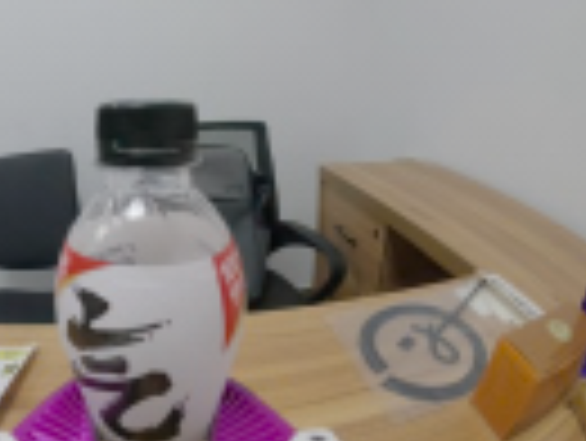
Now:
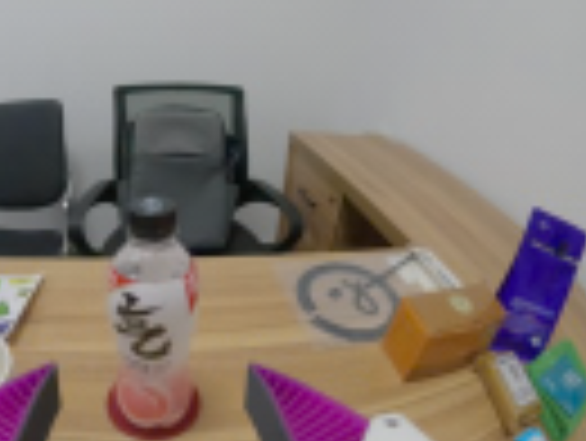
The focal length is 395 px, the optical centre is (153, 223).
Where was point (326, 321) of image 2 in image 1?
[402, 382]
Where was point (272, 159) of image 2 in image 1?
[301, 198]
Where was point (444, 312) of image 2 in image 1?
[547, 345]
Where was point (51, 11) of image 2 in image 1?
[56, 56]
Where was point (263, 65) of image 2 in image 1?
[283, 98]
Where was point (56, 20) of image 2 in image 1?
[61, 65]
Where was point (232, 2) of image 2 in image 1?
[244, 33]
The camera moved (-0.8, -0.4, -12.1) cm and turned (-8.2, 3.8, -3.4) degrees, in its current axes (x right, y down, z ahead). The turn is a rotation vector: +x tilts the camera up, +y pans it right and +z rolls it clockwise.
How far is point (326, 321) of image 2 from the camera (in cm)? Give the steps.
Match in image 1: (402, 382)
Lens distortion: too large to triangulate
Depth ~ 44.5 cm
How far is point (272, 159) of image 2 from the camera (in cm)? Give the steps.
Match in image 1: (301, 198)
Lens distortion: too large to triangulate
Depth ~ 167.7 cm
